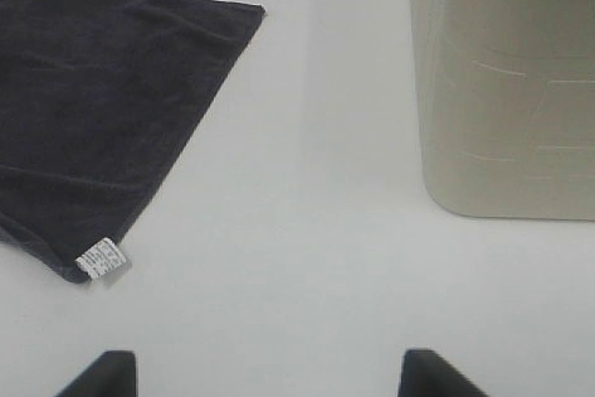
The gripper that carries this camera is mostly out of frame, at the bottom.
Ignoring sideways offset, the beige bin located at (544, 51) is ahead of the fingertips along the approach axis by 20 centimetres.
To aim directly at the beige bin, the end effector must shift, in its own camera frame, up.
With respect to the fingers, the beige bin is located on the right.
